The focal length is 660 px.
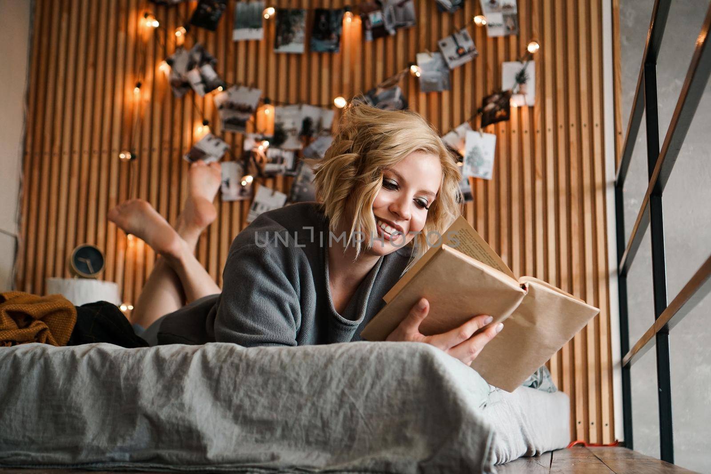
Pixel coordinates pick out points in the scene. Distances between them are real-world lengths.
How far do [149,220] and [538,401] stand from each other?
1544 mm

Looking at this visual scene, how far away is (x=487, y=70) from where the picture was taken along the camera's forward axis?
3029 millimetres

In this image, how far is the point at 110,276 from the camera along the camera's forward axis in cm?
315

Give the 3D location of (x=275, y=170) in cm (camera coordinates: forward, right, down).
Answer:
(311, -38, -31)

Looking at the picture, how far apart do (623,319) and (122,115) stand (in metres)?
2.50

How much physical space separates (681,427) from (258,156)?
213 centimetres

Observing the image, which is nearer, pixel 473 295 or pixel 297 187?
pixel 473 295

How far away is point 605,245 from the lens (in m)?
2.80

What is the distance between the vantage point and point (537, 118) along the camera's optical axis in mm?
2953

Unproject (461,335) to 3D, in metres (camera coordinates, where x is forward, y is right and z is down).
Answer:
(1.10, 0.18, 0.16)

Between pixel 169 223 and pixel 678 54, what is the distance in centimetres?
243

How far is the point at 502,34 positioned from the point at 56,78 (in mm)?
2237

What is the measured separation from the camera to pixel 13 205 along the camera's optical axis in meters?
3.24

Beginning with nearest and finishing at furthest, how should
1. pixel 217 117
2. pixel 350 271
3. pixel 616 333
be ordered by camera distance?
pixel 350 271
pixel 616 333
pixel 217 117

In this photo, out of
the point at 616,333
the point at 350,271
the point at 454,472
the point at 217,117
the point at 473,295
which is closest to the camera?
the point at 454,472

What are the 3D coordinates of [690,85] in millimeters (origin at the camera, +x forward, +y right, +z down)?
(970, 495, -224)

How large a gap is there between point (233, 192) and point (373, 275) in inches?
69.2

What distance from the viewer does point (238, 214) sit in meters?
3.14

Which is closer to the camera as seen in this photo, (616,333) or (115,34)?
(616,333)

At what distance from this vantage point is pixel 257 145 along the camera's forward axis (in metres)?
3.15

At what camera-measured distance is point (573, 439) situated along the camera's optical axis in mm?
2699

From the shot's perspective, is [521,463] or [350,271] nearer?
[521,463]

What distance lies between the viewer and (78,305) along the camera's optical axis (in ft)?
9.20
